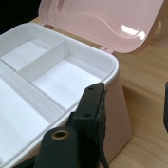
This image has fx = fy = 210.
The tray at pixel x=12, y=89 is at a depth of 0.272m.
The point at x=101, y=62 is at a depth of 0.234m.
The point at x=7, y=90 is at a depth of 0.276m.
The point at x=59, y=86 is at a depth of 0.248m.
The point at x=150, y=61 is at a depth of 0.386m.
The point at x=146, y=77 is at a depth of 0.360m.
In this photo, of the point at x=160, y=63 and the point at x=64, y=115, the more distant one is the point at x=160, y=63.
